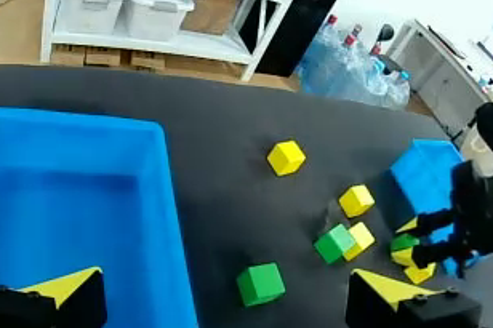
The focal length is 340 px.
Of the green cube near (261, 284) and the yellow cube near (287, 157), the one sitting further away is the yellow cube.
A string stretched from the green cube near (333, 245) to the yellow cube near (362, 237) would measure 5 cm.
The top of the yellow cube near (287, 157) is 3 cm above the table.
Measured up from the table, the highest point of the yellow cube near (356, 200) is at 3 cm.
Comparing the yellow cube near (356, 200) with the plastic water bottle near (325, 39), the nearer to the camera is the yellow cube.
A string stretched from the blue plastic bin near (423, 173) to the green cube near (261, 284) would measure 35 cm.
